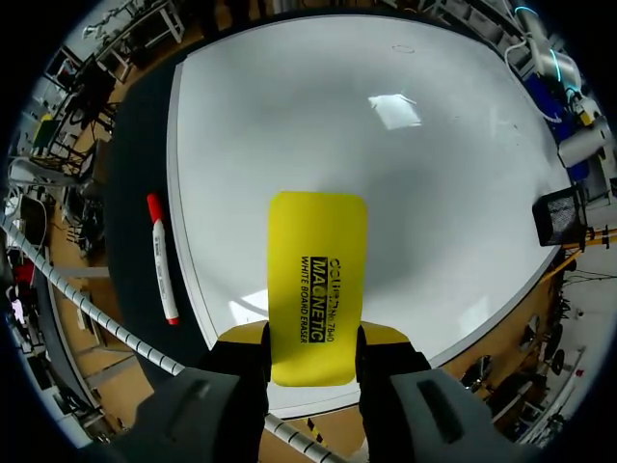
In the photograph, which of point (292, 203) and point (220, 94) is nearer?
point (292, 203)

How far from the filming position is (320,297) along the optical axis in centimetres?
8.8

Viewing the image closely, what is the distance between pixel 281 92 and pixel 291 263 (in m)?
0.212

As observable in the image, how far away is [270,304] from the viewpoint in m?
0.087

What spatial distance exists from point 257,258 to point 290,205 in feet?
0.330

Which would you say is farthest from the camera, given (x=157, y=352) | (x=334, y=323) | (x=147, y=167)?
(x=147, y=167)

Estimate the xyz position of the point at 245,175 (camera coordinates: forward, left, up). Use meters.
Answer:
(0.184, 0.066, 0.059)

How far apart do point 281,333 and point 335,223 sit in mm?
57

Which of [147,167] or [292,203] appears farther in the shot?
[147,167]

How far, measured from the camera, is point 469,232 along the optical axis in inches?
6.89

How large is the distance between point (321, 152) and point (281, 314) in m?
0.154

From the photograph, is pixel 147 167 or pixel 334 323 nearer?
pixel 334 323

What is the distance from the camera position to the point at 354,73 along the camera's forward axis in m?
0.197

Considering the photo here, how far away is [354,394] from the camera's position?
162 millimetres

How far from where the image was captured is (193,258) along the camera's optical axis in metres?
0.177

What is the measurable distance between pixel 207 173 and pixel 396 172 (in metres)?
0.193

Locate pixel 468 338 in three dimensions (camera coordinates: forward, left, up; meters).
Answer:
(0.164, -0.181, -0.120)

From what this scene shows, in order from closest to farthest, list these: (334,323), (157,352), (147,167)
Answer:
(334,323) → (157,352) → (147,167)

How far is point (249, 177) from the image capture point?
0.184 meters

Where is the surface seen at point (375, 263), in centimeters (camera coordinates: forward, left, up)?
(17.5, -5.5, -2.5)

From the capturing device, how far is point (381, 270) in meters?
0.174

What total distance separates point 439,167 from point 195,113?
302 mm

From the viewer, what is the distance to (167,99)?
0.200 metres
